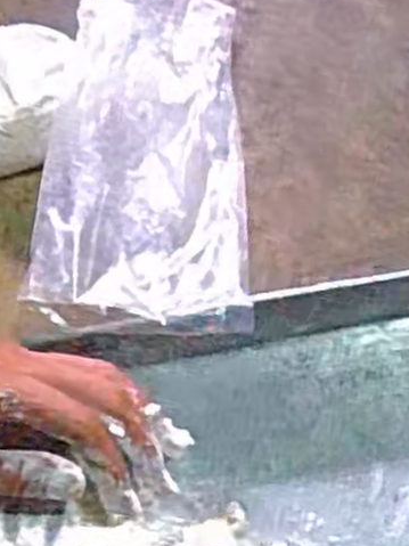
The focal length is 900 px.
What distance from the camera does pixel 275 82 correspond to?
0.593m

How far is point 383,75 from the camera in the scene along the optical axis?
0.594 metres

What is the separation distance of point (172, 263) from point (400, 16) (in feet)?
0.840

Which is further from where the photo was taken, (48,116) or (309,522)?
(48,116)

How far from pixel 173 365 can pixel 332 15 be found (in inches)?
10.45

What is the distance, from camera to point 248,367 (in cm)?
51.1

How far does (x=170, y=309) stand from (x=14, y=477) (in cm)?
12.2

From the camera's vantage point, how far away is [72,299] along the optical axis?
46.9 cm

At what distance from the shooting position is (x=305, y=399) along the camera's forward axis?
503 millimetres

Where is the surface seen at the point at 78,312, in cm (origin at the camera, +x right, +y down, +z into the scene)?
(-6.4, 2.1, 47.0)

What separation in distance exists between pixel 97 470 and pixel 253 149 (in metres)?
0.262

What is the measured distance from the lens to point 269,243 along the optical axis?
0.544 m

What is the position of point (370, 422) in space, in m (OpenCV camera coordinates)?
(0.093, 0.084, 0.496)

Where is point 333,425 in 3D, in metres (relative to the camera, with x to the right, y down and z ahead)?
(0.072, 0.086, 0.497)

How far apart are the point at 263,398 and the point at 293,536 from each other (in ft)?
0.260

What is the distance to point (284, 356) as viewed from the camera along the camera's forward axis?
1.678 feet

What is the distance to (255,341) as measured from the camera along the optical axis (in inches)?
20.25

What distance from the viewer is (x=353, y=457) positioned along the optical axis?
1.604 ft
